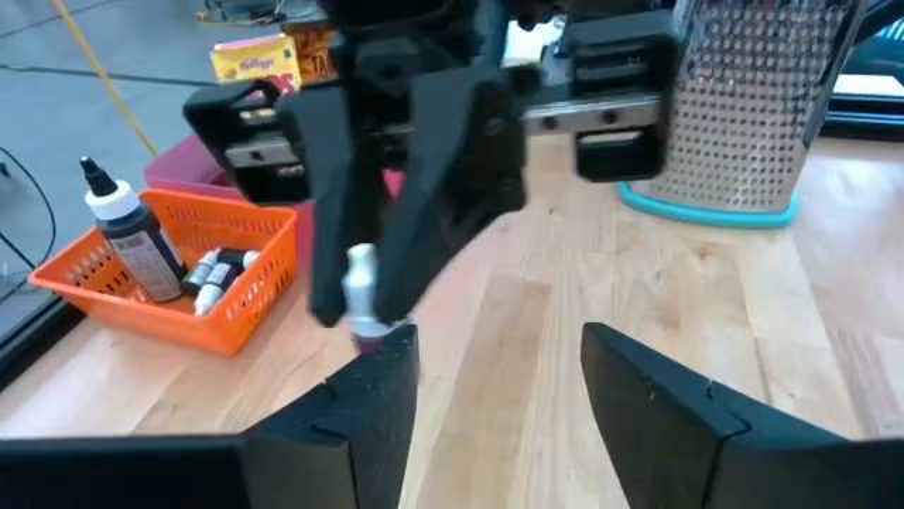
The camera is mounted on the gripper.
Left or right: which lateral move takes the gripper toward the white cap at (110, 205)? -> left
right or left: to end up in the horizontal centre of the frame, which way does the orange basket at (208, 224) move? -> right
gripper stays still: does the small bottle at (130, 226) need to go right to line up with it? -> yes
